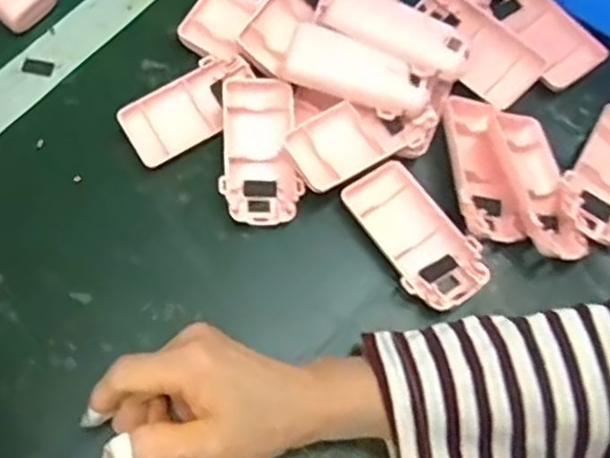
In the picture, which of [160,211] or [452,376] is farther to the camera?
[160,211]

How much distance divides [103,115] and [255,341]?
185 mm

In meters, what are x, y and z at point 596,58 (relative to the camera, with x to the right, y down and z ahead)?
(0.193, -0.115, 0.484)

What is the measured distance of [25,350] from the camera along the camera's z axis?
0.38m

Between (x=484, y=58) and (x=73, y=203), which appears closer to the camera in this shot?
(x=73, y=203)

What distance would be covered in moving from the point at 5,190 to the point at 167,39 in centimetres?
15.8

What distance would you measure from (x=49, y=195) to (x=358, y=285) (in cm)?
20.9

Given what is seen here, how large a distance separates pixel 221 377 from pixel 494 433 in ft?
0.47

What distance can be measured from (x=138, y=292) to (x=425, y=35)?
246 millimetres

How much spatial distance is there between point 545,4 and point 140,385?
1.257ft

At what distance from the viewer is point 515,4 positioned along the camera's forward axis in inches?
19.88

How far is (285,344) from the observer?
0.40 metres

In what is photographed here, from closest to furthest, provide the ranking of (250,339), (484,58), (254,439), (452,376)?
(254,439) → (452,376) → (250,339) → (484,58)

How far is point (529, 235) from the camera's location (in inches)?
16.40

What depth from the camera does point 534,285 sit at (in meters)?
0.43

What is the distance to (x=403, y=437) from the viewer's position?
0.35 metres

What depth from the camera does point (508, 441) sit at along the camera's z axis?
14.01 inches

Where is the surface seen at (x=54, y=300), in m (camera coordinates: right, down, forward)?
(-0.157, 0.044, 0.398)

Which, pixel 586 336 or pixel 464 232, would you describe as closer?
pixel 586 336

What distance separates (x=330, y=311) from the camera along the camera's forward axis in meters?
0.41

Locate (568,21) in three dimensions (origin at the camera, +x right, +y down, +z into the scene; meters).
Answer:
(0.178, -0.144, 0.493)

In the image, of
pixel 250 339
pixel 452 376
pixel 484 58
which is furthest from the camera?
pixel 484 58

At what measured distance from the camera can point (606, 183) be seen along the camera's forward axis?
0.45 m
